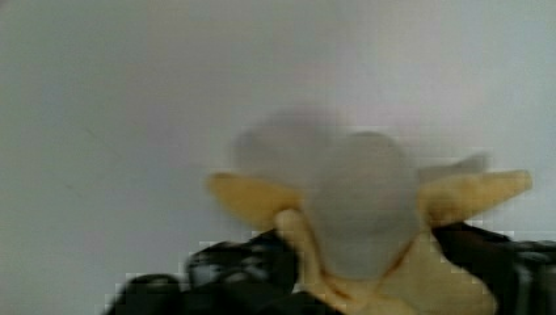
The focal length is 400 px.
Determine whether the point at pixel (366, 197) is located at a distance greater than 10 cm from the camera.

Yes.

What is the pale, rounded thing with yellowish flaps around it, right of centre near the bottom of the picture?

Possibly a peeled banana or a soft toy

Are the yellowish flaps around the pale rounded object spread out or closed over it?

Spread out

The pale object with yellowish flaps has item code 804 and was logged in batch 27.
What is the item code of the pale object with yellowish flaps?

804

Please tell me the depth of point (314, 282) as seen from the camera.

Approx. 14.8 cm.

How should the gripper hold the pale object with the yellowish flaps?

Gently, with a light grip

